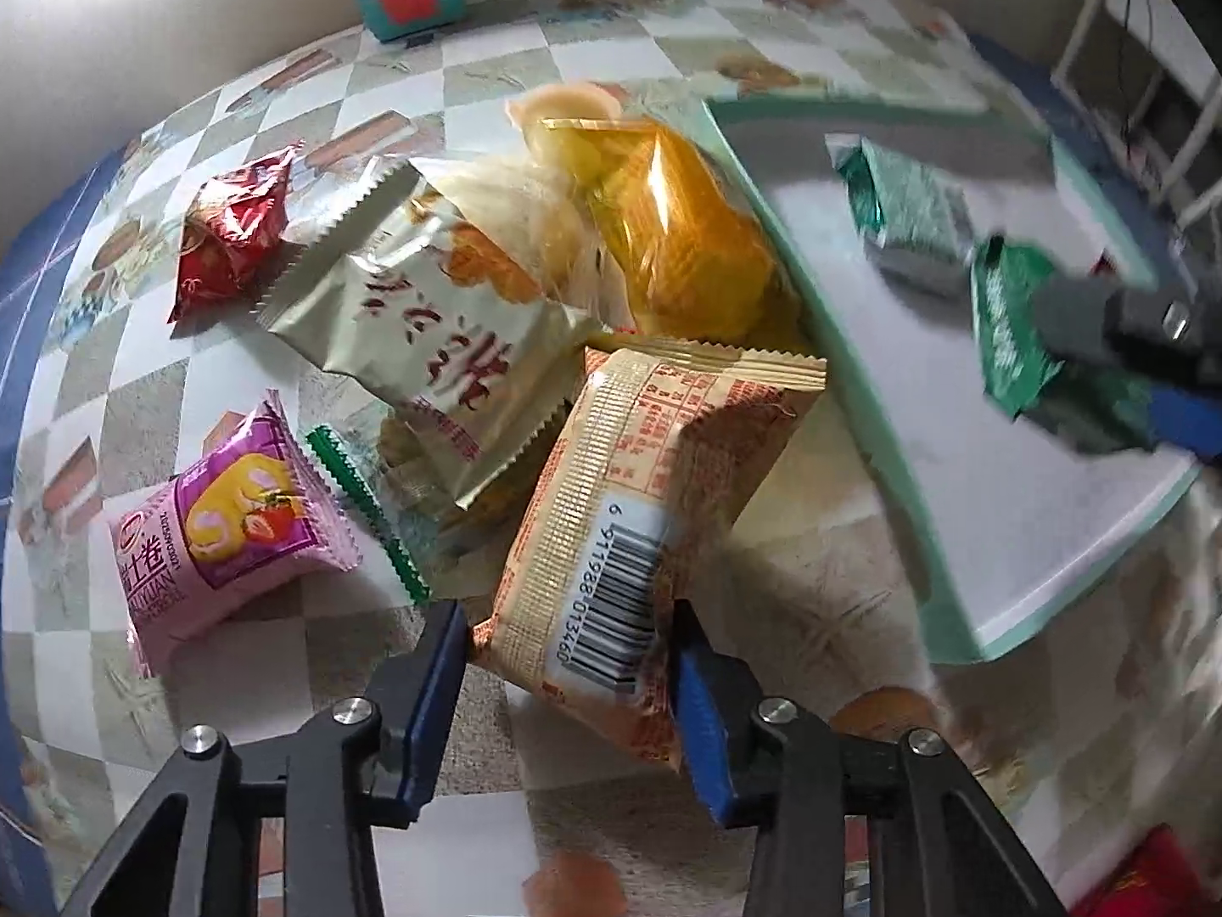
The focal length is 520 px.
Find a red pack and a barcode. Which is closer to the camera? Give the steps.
Red pack: pixel (237, 216), depth ≈ 16.5 cm
Barcode: pixel (613, 638), depth ≈ 9.9 cm
Depths: 9.9 < 16.5
Answer: barcode
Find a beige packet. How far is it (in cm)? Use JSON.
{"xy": [675, 430], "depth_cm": 10.0}
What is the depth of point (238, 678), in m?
0.152
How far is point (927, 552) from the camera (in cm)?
12.0
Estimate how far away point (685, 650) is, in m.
0.096
